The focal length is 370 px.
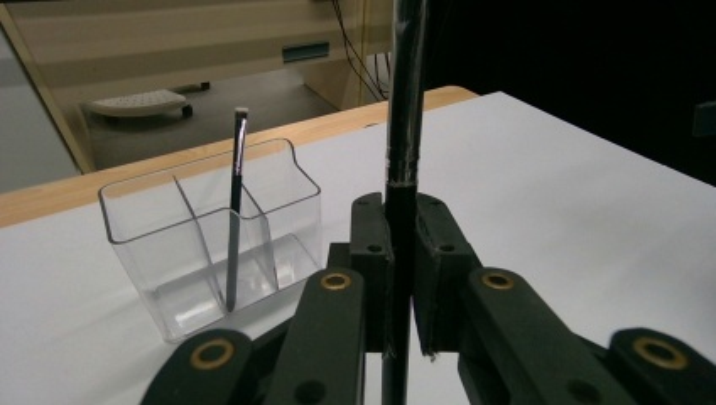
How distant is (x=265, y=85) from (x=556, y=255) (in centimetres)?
206.6

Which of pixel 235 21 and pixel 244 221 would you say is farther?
pixel 235 21

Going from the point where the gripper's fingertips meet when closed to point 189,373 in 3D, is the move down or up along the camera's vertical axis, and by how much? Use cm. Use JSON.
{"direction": "down", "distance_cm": 1.8}

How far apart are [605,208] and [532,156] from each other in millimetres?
113

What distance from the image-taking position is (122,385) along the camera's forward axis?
9.00 inches

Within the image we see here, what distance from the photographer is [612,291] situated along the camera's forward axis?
1.005 feet

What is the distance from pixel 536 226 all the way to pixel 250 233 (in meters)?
0.282

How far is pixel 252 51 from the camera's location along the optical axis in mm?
1386

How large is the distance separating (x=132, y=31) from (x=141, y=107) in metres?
0.548

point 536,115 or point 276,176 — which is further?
point 536,115

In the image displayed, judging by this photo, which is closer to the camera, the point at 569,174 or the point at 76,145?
the point at 569,174

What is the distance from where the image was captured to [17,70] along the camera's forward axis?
3.359 feet

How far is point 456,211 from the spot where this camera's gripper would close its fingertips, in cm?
28.3

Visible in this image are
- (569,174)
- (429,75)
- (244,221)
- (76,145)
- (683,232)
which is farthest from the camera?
(429,75)

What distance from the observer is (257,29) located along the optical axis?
1346 mm

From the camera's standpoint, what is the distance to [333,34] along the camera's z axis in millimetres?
1527

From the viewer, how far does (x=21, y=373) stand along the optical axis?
232 millimetres

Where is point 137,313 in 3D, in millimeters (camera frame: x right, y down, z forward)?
(-163, 83, 270)

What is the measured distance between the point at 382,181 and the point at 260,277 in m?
0.195

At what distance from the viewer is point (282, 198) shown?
299 millimetres

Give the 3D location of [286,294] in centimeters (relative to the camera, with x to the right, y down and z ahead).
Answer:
(-5.6, 7.4, 28.9)

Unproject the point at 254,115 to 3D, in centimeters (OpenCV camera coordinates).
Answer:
(-51.4, -42.8, 181.9)

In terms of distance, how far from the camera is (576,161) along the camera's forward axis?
0.473 m

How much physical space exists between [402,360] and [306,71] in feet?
7.115

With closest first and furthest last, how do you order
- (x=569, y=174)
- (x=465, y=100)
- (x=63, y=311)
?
(x=63, y=311)
(x=569, y=174)
(x=465, y=100)

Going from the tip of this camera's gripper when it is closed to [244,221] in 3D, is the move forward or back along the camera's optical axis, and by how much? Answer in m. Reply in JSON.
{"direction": "forward", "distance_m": 0.115}

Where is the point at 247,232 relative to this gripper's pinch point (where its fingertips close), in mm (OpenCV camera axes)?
(-81, 13, 121)
